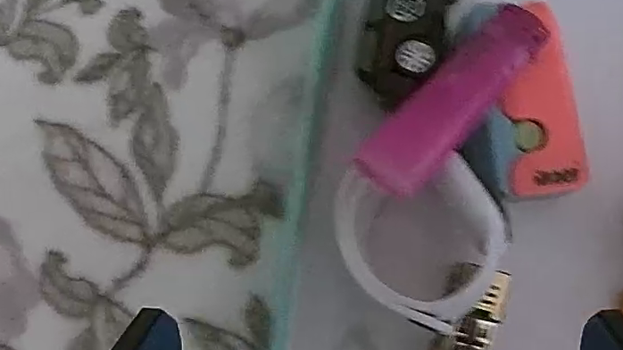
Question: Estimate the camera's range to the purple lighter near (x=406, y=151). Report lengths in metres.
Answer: Around 0.148 metres.

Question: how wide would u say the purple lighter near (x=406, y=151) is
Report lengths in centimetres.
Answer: 1.9 centimetres wide.

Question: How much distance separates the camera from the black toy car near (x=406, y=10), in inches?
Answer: Depth: 6.7 inches.

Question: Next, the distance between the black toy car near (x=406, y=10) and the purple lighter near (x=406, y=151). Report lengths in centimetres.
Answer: Looks like 5.0 centimetres.

